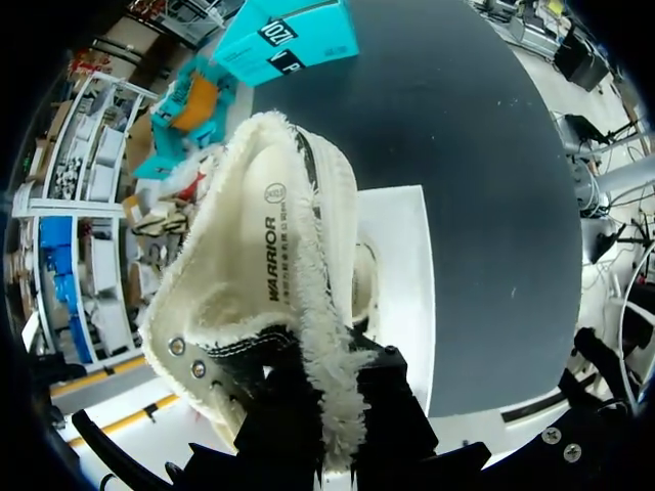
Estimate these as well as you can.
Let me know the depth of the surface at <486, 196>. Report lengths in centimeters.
Approximately 27.4cm.
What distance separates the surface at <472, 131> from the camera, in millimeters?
Approximately 274mm.
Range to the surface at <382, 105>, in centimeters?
Approximately 32.1cm.
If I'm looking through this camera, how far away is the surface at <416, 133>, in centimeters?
Approximately 30.6cm.
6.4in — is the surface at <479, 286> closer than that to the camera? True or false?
False.
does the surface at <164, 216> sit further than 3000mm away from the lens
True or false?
False.
